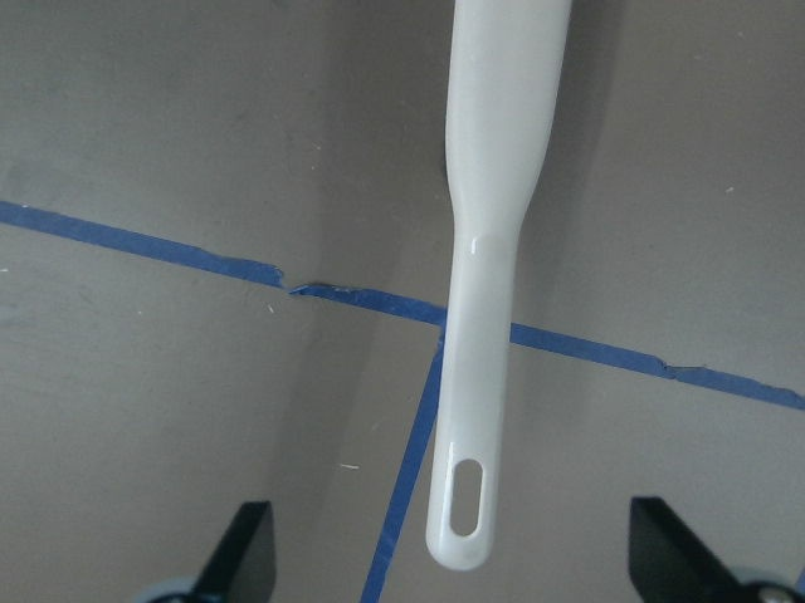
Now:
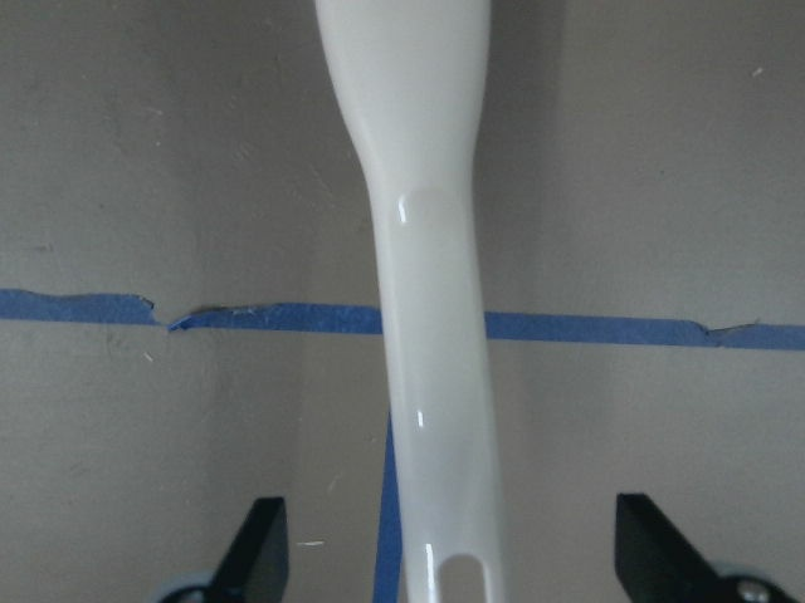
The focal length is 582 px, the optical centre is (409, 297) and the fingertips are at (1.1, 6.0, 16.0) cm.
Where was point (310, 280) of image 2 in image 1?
[391, 277]
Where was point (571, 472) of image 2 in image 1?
[550, 453]
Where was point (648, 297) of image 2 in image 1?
[626, 333]
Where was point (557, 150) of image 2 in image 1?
[580, 218]
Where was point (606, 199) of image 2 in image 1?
[608, 258]
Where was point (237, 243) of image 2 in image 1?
[348, 242]
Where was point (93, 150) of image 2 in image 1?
[270, 164]
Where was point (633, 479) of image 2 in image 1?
[594, 467]
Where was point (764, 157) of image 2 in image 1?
[726, 249]
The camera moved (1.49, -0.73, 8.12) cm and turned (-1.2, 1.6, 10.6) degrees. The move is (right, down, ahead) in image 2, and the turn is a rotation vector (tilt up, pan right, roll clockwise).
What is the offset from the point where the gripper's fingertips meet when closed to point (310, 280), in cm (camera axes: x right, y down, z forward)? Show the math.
In image 1: (391, 277)
Lens distortion: small
With the camera's turn undone = (391, 277) rotated by (1.2, -1.6, -10.6) degrees = (370, 270)
Parallax in x = 370 - 310 = 60 px
Pixels from centre = 370 - 409 = -39 px
Depth = (focal length · move right - pixels from centre · move ahead) / parallax = (582 · 1.49 - (-39) · 8.12) / 60 = (867.18 - (-316.68)) / 60 = 1183.86 / 60 = 19.7 cm
Right of the camera = (x - centre x) · depth / focal length = (310 - 409) · 19.7 / 582 = -3.4 cm
Down from the camera = (y - centre y) · depth / focal length = (280 - 297) · 19.7 / 582 = -0.6 cm
From the fingertips = (right, down, depth) - fingertips = (-3.4, -0.6, 19.7) - (1.1, 6.0, 16.0) = (-4.5, -6.6, 3.7) cm
Between the fingers? no
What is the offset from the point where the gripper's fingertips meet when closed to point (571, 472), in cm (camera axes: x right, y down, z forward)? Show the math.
In image 1: (550, 453)
Lens distortion: small
With the camera's turn undone = (550, 453) rotated by (1.2, -1.6, -10.6) degrees = (557, 412)
Parallax in y = 412 - 472 = -60 px
Pixels from centre = 412 - 297 = 115 px
Depth = (focal length · move down - pixels from centre · move ahead) / parallax = (582 · (-0.73) - 115 · 8.12) / (-60) = (-424.86 - 933.8) / (-60) = -1358.66 / (-60) = 22.6 cm
Right of the camera = (x - centre x) · depth / focal length = (571 - 409) · 22.6 / 582 = 6.3 cm
Down from the camera = (y - centre y) · depth / focal length = (472 - 297) · 22.6 / 582 = 6.8 cm
From the fingertips = (right, down, depth) - fingertips = (6.3, 6.8, 22.6) - (1.1, 6.0, 16.0) = (5.2, 0.8, 6.6) cm
Between the fingers? no
